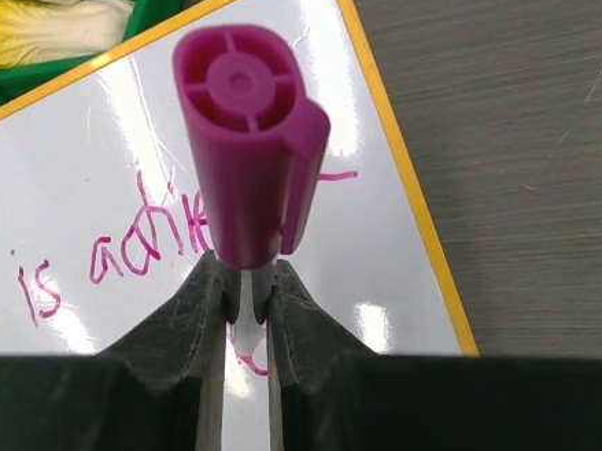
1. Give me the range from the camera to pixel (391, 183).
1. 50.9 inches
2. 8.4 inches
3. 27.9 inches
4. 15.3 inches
2.
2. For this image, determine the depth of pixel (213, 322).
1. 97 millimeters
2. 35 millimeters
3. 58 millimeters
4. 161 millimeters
1.
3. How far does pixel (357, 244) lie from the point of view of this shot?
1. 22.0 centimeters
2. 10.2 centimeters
1.
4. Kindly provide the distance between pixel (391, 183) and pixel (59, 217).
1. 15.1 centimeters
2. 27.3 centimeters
1.
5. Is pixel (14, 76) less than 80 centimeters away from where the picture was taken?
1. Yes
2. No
1.
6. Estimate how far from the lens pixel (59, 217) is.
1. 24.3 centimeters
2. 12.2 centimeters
1.
